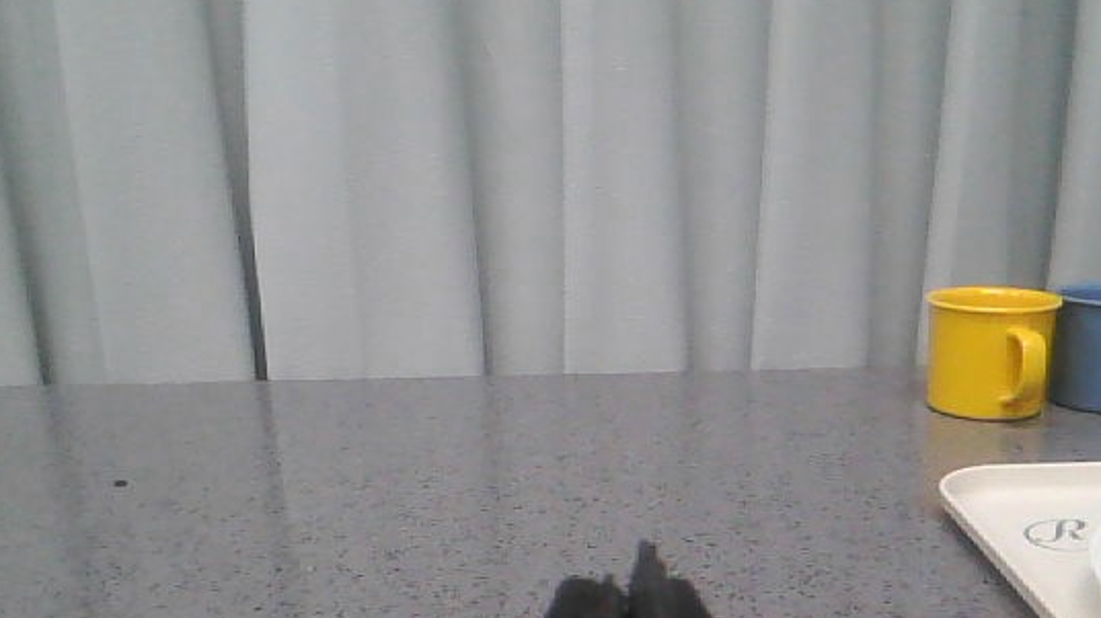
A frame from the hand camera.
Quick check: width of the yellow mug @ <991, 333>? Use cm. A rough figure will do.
7cm.
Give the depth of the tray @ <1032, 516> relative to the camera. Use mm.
447mm.
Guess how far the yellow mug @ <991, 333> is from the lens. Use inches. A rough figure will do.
23in.
